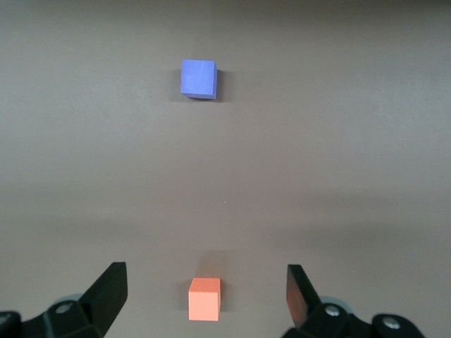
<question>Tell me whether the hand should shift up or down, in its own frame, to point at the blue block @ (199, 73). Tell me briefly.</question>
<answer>It's up.</answer>
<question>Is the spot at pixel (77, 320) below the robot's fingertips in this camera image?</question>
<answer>Yes.</answer>
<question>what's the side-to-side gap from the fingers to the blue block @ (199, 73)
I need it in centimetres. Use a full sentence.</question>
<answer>Compared with the fingertips, the blue block @ (199, 73) sits off to the side by 3.6 cm left.</answer>
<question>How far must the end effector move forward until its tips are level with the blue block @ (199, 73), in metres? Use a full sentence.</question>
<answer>Measured along the approach axis, the fingertips are short of the blue block @ (199, 73) by 0.356 m.</answer>
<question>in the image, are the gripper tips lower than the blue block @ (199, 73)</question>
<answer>Yes.</answer>
